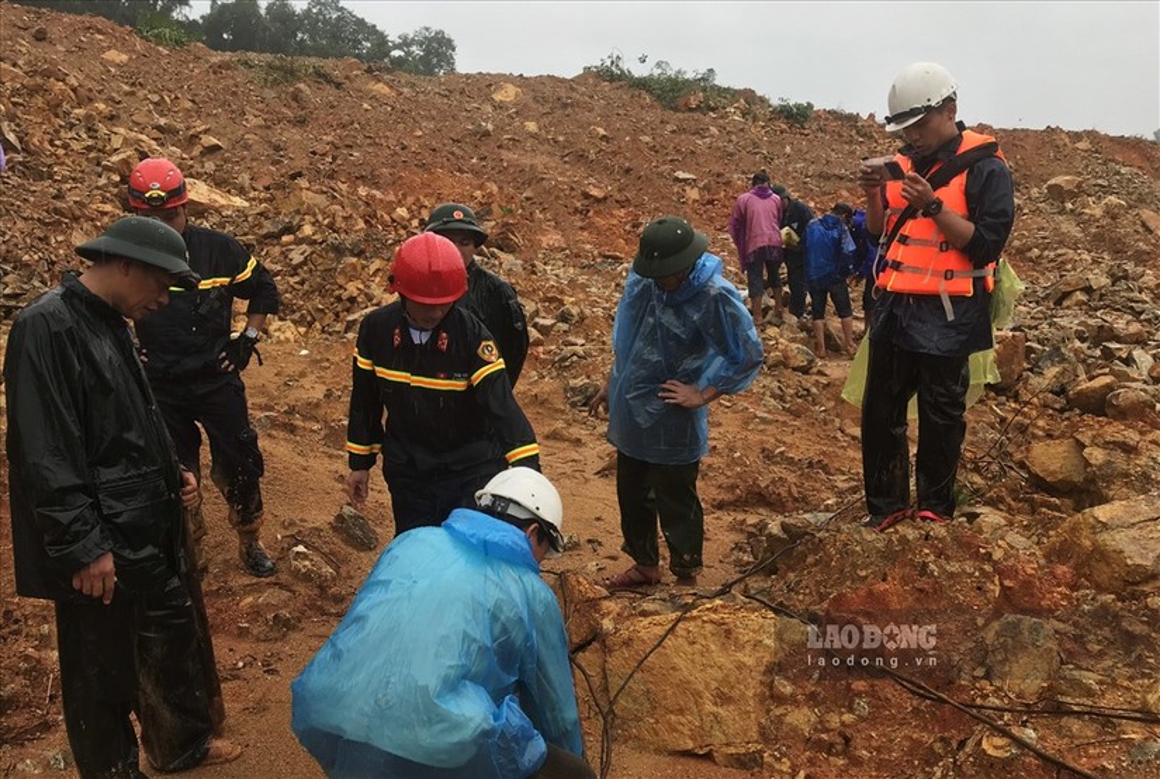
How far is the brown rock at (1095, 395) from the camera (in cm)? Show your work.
Edges: (1069, 391), (1114, 391)
Real size ≈ 28.0 cm
Size in the image = 1114 - 1069 = 45 px
Focal length ≈ 890 px
Distance = focal length · real size / size in the image = 890 · 28.0 / 45 = 553.8 cm
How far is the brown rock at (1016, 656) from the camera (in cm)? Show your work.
Edges: (1022, 615), (1022, 699)
Real size ≈ 27.8 cm
Size in the image = 699 - 615 = 84 px
Distance = focal length · real size / size in the image = 890 · 27.8 / 84 = 294.5 cm
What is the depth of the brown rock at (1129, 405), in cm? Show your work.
Edges: (1105, 401), (1159, 410)
Real size ≈ 31.3 cm
Size in the image = √((1159 - 1105)² + (410 - 401)²) = 55 px
Distance = focal length · real size / size in the image = 890 · 31.3 / 55 = 506.5 cm
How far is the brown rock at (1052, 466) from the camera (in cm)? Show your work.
Edges: (1026, 466), (1086, 466)
Real size ≈ 29.5 cm
Size in the image = 1086 - 1026 = 60 px
Distance = focal length · real size / size in the image = 890 · 29.5 / 60 = 437.6 cm
